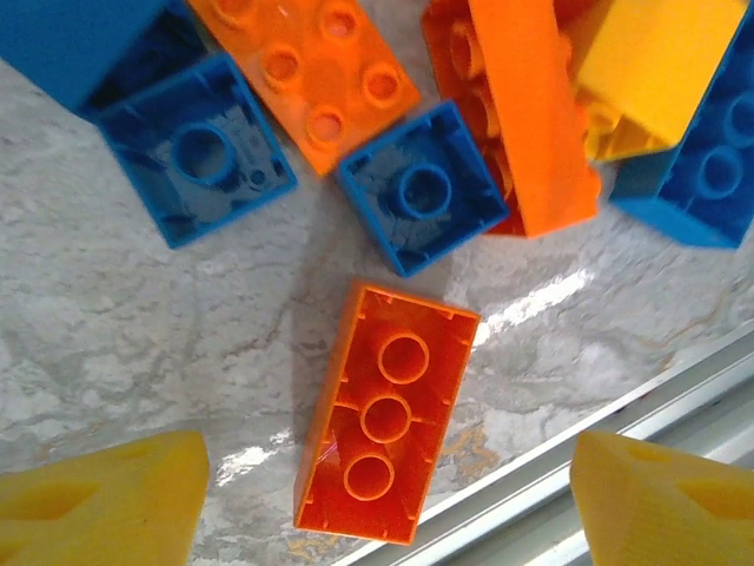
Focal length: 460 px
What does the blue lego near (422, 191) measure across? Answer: ~1.3 inches.
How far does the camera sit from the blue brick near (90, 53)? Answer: ~3.4 inches.
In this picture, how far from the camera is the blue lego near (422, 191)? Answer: ~4.6 inches.
